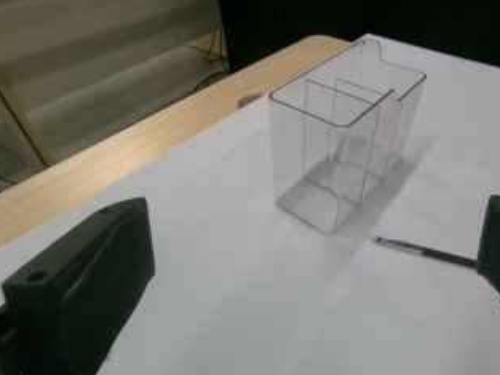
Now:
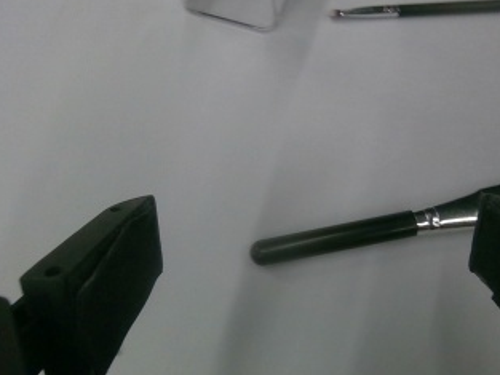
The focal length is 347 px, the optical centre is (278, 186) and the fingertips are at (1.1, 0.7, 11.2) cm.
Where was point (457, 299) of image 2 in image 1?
out of view
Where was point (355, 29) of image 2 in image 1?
[389, 253]
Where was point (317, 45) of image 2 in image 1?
[359, 255]
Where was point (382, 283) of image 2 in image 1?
out of view
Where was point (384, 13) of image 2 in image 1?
[412, 249]
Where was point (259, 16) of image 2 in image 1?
[324, 223]
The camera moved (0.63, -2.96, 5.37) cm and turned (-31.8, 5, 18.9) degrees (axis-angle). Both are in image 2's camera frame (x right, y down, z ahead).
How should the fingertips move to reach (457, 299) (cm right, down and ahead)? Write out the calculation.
In image 1: out of view, so can't triangulate
Depth ≈ 14.8 cm
Right of the camera = (x − centre x) × depth ÷ focal length = (457 − 278) × 14.8 ÷ 347 = 7.6 cm
Down from the camera = (y − centre y) × depth ÷ focal length = (299 − 186) × 14.8 ÷ 347 = 4.8 cm
From the fingertips = (right, down, depth) − fingertips = (7.6, 4.8, 14.8) − (1.1, 0.7, 11.2) = (6.5, 4.1, 3.6) cm
Between the fingers? no
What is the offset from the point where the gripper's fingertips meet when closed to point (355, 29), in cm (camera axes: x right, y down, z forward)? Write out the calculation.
In image 1: (389, 253)
Lens distortion: small
With the camera's turn undone = (389, 253) rotated by (31.8, -5, -18.9) degrees = (347, 20)
Parallax in y = 20 − 29 = -9 px, too small to triangulate
Depth ≈ 18.2 cm
Right of the camera = (x − centre x) × depth ÷ focal length = (355 − 278) × 18.2 ÷ 347 = 4.0 cm
Down from the camera = (y − centre y) × depth ÷ focal length = (29 − 186) × 18.2 ÷ 347 = -8.2 cm
From the fingertips = (right, down, depth) − fingertips = (4.0, -8.2, 18.2) − (1.1, 0.7, 11.2) = (2.9, -8.9, 7.0) cm
Between the fingers? no
